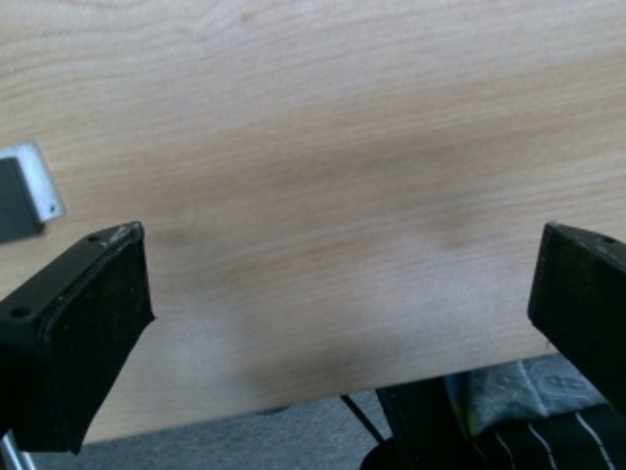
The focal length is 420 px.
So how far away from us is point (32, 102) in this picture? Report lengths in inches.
4.0
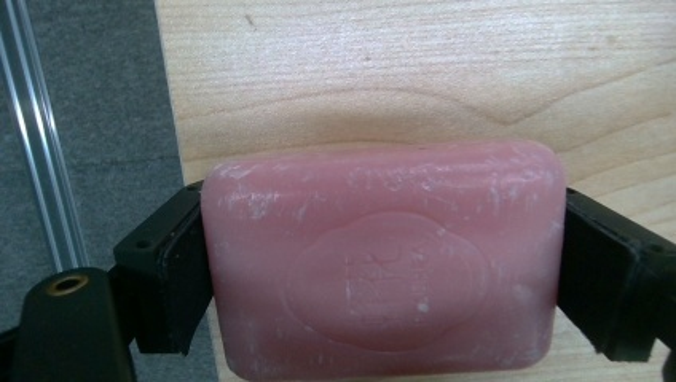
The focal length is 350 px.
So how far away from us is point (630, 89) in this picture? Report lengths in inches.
3.6
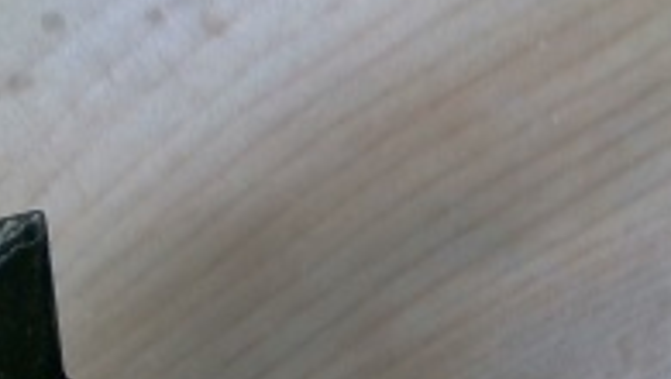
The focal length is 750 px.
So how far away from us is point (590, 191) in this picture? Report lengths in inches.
4.9
